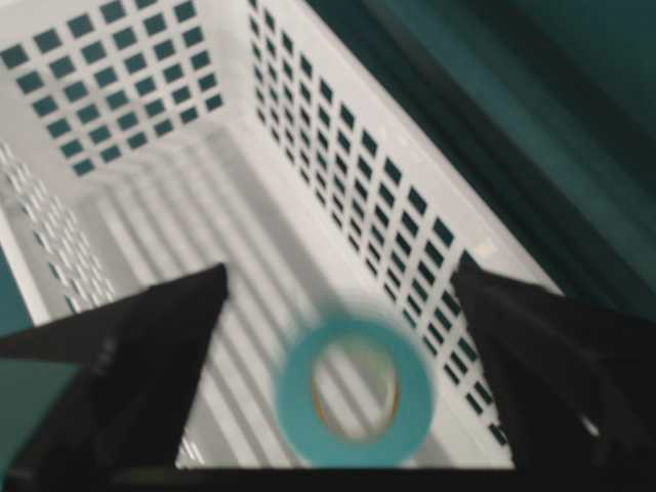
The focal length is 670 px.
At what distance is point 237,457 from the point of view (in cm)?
29.9

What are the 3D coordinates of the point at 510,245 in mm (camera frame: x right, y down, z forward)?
(57, -3, 205)

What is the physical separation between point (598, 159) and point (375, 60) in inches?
5.70

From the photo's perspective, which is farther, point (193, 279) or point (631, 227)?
point (631, 227)

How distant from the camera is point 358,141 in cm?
26.2

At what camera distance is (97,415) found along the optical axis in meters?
0.084

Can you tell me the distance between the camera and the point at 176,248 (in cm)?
34.9

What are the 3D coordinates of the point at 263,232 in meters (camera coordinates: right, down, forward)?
(-0.032, -0.013, 0.352)

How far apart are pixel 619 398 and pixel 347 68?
182mm

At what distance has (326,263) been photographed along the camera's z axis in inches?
13.40

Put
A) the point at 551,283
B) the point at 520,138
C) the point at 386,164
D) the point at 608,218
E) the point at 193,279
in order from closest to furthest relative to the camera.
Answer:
the point at 193,279 < the point at 551,283 < the point at 386,164 < the point at 608,218 < the point at 520,138

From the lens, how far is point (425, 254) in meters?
0.257

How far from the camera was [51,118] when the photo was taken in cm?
31.4

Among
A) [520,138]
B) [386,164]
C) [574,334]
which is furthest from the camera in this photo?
[520,138]

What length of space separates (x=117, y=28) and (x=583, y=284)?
0.816 feet

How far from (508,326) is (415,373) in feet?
0.440

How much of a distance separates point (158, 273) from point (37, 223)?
0.333 ft

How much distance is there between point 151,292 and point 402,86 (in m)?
0.292

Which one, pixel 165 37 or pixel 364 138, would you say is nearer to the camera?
pixel 364 138

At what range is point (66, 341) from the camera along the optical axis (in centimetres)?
9.6

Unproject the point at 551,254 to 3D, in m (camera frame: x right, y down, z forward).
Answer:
(0.114, -0.001, 0.333)

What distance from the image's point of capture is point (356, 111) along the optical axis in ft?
0.821

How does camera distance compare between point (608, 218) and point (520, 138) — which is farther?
point (520, 138)
